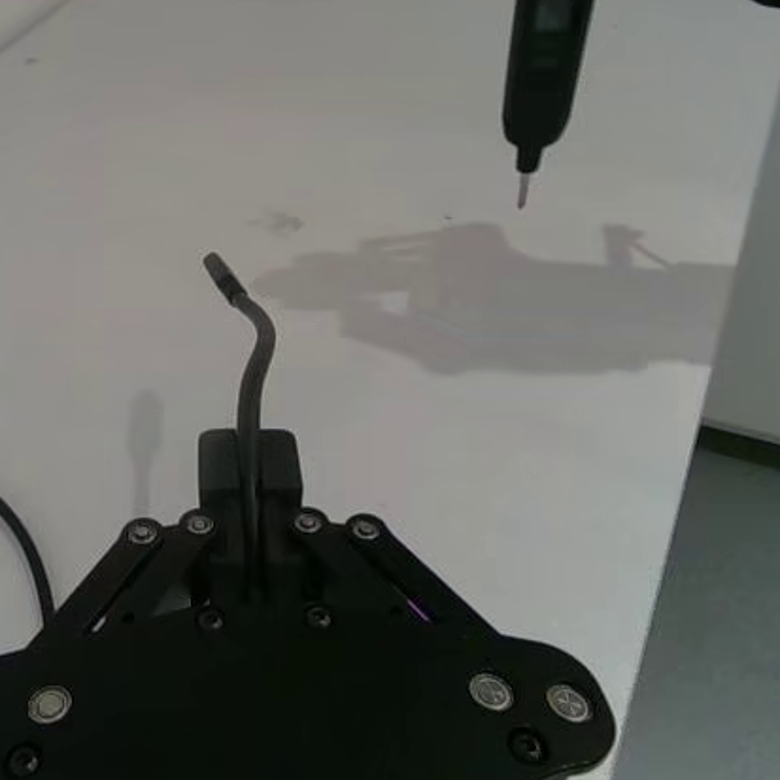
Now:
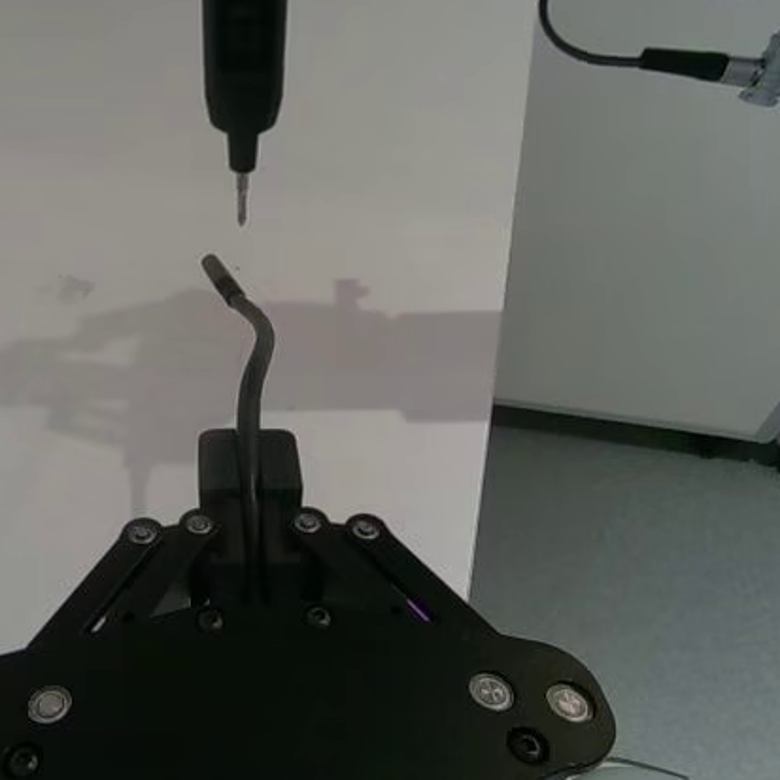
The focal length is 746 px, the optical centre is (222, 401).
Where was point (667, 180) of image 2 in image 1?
out of view
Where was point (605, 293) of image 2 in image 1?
out of view
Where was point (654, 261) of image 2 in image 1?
out of view
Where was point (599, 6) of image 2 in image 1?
out of view
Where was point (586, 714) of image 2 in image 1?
on the gripper
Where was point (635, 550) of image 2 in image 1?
out of view
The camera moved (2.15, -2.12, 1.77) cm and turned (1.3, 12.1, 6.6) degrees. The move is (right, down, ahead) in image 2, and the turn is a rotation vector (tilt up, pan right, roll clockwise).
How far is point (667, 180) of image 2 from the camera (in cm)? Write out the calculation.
In image 1: out of view, so can't triangulate
Depth ≈ 93.7 cm
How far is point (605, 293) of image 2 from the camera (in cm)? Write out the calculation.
In image 1: out of view, so can't triangulate
Depth ≈ 108.6 cm
